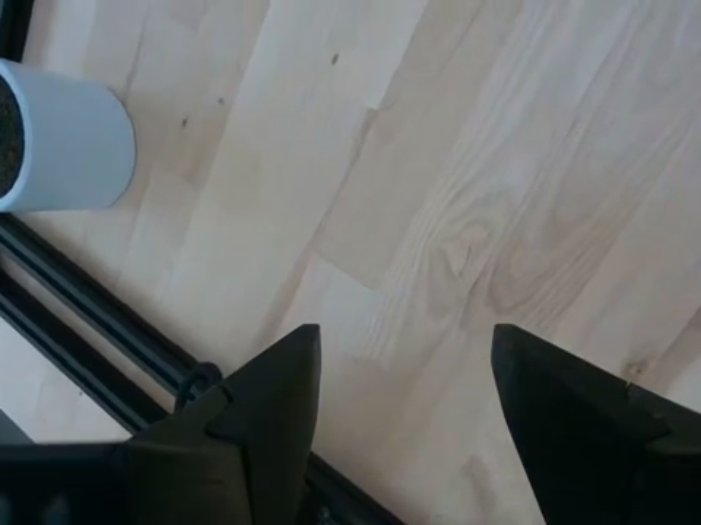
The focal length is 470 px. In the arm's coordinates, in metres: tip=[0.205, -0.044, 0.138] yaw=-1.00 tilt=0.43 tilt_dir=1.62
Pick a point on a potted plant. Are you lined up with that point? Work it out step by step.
Potted plant: pixel (24, 129)
Going straight down, the gripper lands at: (494, 266)
Gap right in the picture ≈ -0.262 m
Gap up in the picture ≈ 0.077 m
Picture right, in the arm's axes = (cos(yaw), sin(yaw)) = (cos(-1.00), sin(-1.00)) = (0.540, -0.841)
Picture up, in the arm's axes = (-sin(yaw), cos(yaw)) = (0.841, 0.540)
Move = gap right × picture right + gap up × picture up = -0.262 × (0.540, -0.841) + 0.077 × (0.841, 0.540) = (-0.077, 0.262) m
Goal = tip + move = (0.205, -0.044) + (-0.077, 0.262) = (0.128, 0.218) m
Length of the move = √((-0.077)² + 0.262²) = 0.273 m
Lined up (within 0.02 m)? 0.273 ≥ 0.02, so no
